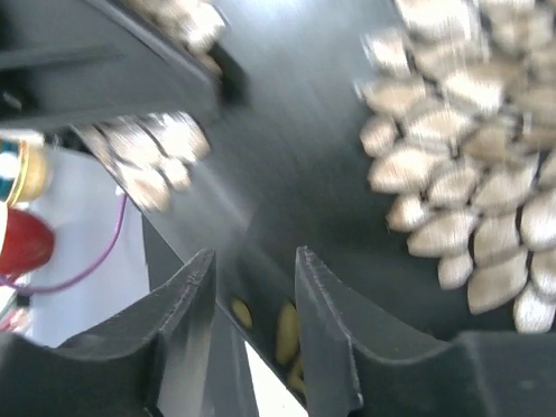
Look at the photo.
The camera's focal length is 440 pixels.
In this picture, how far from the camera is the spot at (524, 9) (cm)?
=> ~10.2 centimeters
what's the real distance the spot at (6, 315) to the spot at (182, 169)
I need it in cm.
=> ~72.3 centimeters
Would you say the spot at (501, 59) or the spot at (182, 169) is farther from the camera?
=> the spot at (182, 169)
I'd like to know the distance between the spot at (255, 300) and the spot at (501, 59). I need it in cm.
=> ~11.7 centimeters
